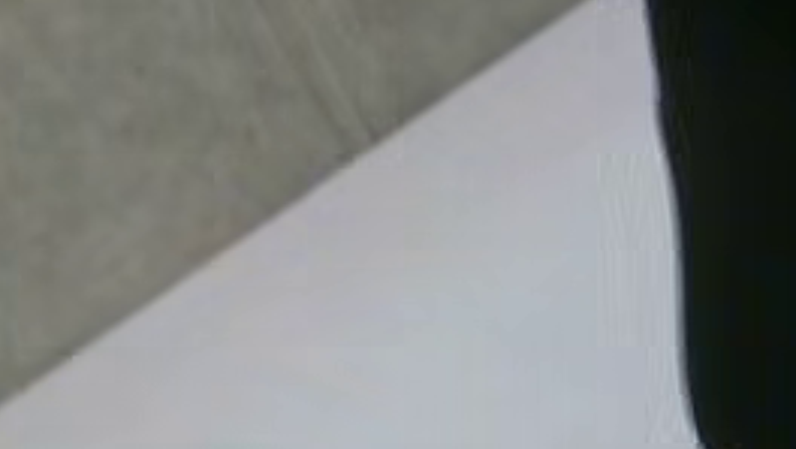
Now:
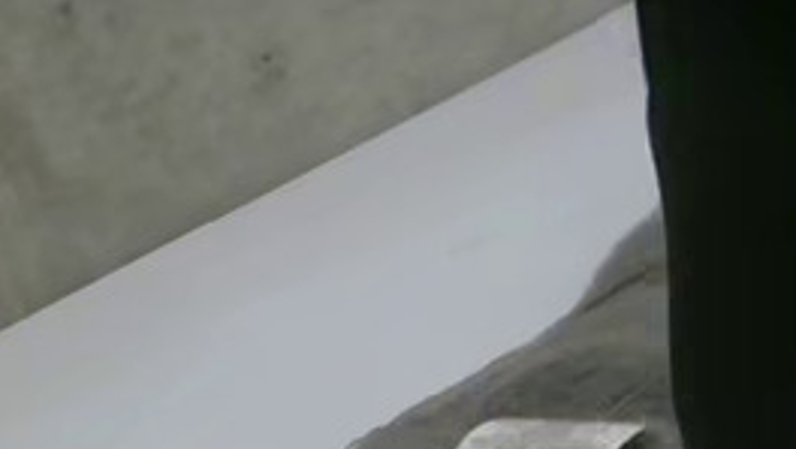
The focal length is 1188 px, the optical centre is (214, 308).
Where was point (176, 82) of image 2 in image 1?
out of view
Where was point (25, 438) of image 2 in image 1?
[463, 259]
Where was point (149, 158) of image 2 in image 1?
out of view
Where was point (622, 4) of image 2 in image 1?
out of view
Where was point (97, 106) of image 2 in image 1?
out of view
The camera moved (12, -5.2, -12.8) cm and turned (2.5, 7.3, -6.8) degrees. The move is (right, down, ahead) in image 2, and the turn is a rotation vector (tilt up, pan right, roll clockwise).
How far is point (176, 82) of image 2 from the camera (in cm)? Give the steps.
In image 1: out of view, so can't triangulate
Depth by eye ≈ 72.3 cm
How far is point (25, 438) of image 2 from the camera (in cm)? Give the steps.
In image 1: (463, 259)
Lens distortion: small
Corrected for the turn = (463, 259) rotated by (-2.5, -7.3, 6.8) degrees = (309, 332)
Shift in x = 309 - 25 = 284 px
Pixels from centre = 309 - 214 = 95 px
Depth = (focal length × move right - pixels from centre × move ahead) / shift = (1188 × 12 - 95 × (-12.8)) / 284 = (14256 - (-1216)) / 284 = 15472 / 284 = 54.5 cm
